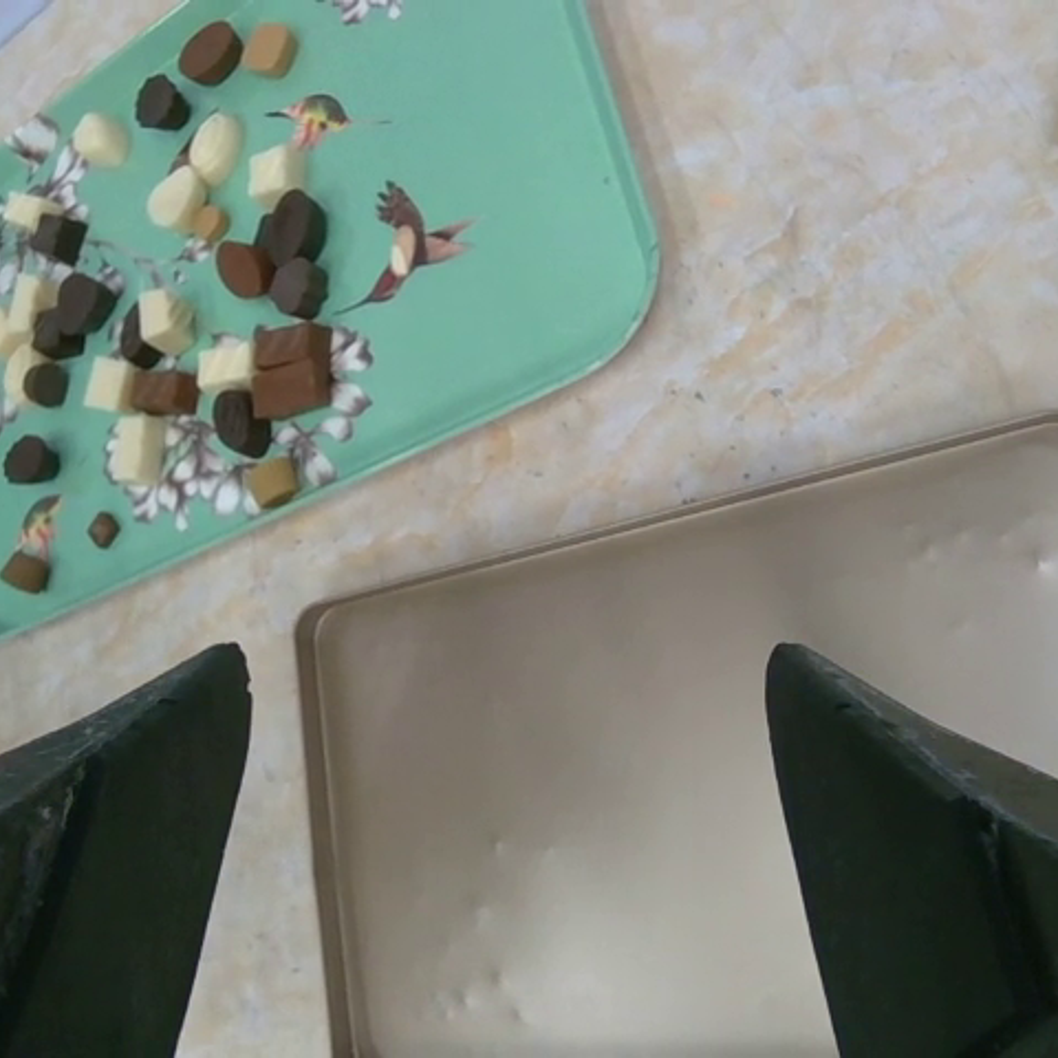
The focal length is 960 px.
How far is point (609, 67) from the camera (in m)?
0.41
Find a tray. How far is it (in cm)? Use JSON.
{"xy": [466, 82], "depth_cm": 43.7}
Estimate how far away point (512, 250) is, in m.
0.41
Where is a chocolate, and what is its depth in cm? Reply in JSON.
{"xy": [243, 430], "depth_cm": 44.9}
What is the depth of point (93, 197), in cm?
55.1
